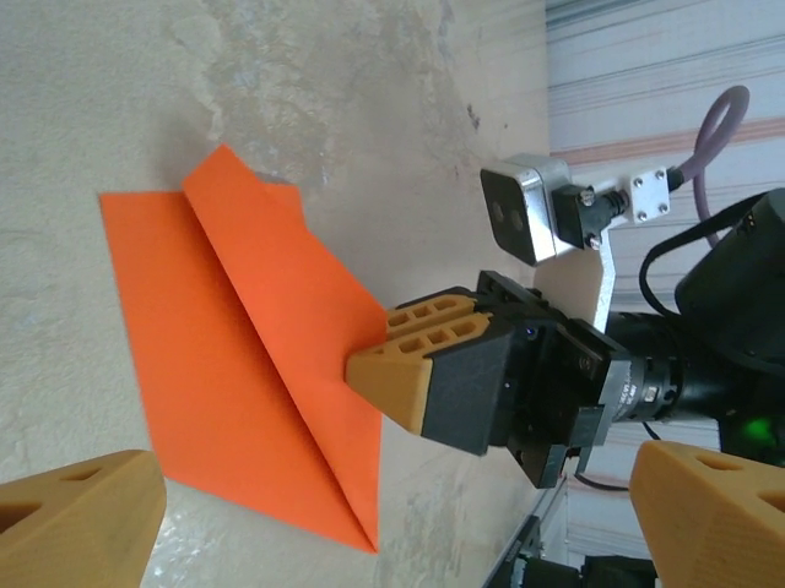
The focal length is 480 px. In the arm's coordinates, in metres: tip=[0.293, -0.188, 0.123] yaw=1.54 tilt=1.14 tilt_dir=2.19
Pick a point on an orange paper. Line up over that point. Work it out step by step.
Orange paper: at (247, 317)
Going straight down, the gripper lands at: (90, 420)
Gap right in the image ~ 0.059 m
Gap up in the image ~ 0.035 m
Image right, in the arm's axes = (cos(yaw), sin(yaw)) = (cos(1.54), sin(1.54)) = (0.031, 1.000)
Image up, in the arm's axes = (-sin(yaw), cos(yaw)) = (-1.000, 0.031)
Move = gap right * image right + gap up * image up = 0.059 * (0.031, 1.000) + 0.035 * (-1.000, 0.031) = (-0.033, 0.060) m
Goal = tip + move = (0.293, -0.188) + (-0.033, 0.060) = (0.260, -0.128) m
Distance to move = sqrt((-0.033)**2 + 0.060**2) = 0.068 m
Lined up to begin with (within 0.02 m)? 0.068 >= 0.02, so no
